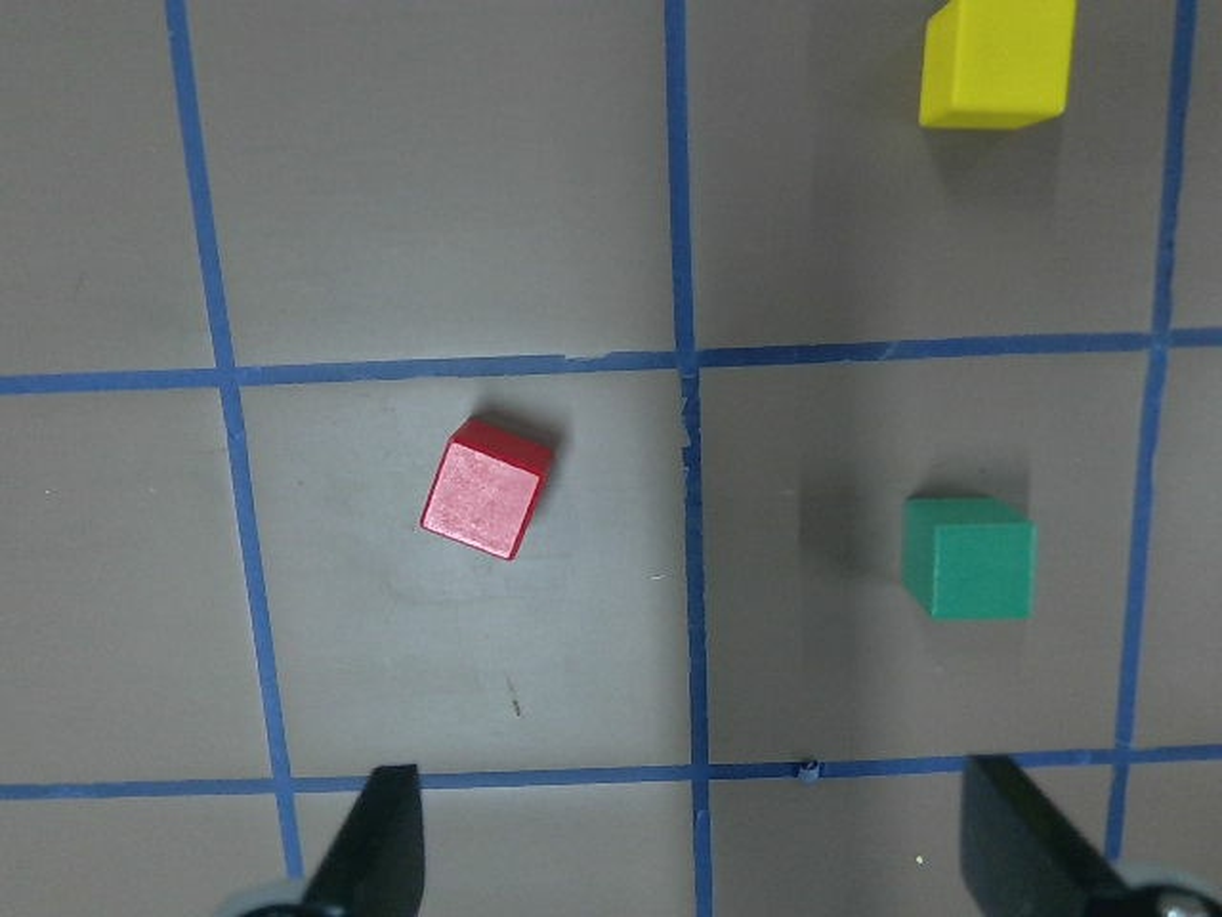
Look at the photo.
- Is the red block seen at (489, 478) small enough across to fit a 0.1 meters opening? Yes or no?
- yes
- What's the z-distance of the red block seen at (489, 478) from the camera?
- Seen from the camera, the red block seen at (489, 478) lies at a depth of 421 millimeters.
